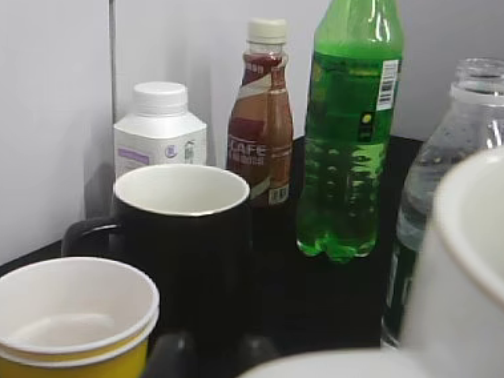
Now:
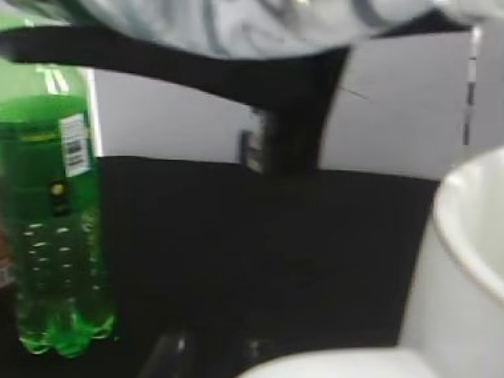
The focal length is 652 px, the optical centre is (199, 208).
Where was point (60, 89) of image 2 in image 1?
[385, 37]
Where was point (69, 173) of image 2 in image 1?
[378, 107]
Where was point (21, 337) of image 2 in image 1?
[299, 240]
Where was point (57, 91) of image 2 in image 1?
[382, 37]
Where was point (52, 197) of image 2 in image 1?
[361, 124]
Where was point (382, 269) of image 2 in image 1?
out of view
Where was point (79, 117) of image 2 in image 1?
[396, 62]
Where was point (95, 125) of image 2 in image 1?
hidden
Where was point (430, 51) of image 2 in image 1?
out of view
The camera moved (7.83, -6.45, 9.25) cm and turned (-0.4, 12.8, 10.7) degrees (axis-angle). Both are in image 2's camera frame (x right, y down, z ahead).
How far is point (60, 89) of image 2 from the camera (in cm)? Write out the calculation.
Same point in image 1: (385, 37)
Lens distortion: small
Without the rotation = (385, 37) rotated by (0.4, -12.8, -10.7) degrees = (202, 20)
Shift in x = 202 - 60 = 142 px
Pixels from centre = 202 - 199 = 3 px
Depth = (focal length × move right - pixels from centre × move ahead) / shift = (652 × 7.83 - 3 × 9.25) / 142 = (5105.16 - 27.75) / 142 = 5077.41 / 142 = 35.8 cm
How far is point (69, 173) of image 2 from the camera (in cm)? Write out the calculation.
Same point in image 1: (378, 107)
Lens distortion: small
Without the rotation = (378, 107) rotated by (0.4, -12.8, -10.7) degrees = (208, 88)
Shift in x = 208 - 69 = 139 px
Pixels from centre = 208 - 199 = 9 px
Depth = (focal length × move right - pixels from centre × move ahead) / shift = (652 × 7.83 - 9 × 9.25) / 139 = (5105.16 - 83.25) / 139 = 5021.91 / 139 = 36.1 cm
